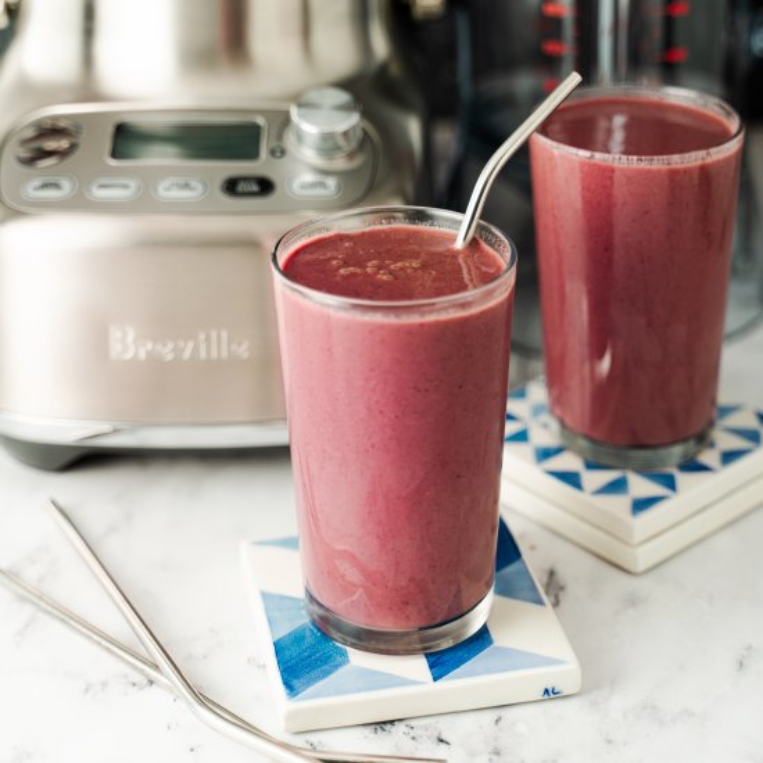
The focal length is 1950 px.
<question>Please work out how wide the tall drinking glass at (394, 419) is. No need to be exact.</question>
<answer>7 cm</answer>
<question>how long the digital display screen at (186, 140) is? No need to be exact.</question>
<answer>6 cm</answer>
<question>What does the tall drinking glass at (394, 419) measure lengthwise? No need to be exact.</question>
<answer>15 cm</answer>
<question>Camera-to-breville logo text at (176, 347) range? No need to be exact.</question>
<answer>81 cm</answer>
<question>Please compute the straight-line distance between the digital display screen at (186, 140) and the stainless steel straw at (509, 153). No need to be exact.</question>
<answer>20 cm</answer>
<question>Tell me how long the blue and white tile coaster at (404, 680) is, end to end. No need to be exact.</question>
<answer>11 cm</answer>
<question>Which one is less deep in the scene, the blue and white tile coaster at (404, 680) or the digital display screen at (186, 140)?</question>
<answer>the blue and white tile coaster</answer>
